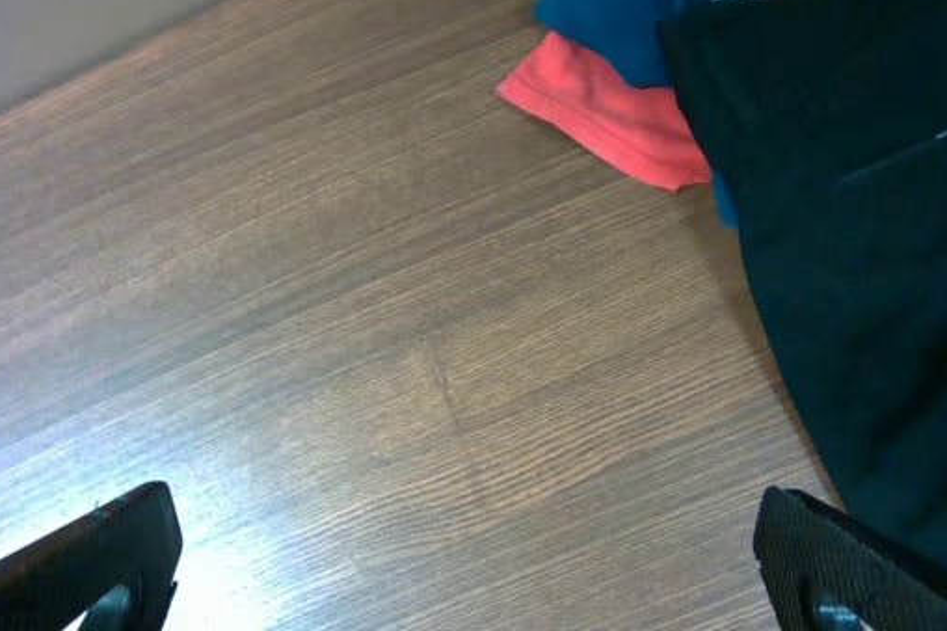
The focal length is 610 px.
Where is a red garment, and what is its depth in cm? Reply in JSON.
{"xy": [624, 120], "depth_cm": 35.0}
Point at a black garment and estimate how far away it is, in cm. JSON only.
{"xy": [880, 82], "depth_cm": 28.6}
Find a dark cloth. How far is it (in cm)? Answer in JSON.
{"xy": [607, 0], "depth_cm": 34.2}
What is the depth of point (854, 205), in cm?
28.3
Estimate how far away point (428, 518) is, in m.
0.311
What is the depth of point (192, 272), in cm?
36.6
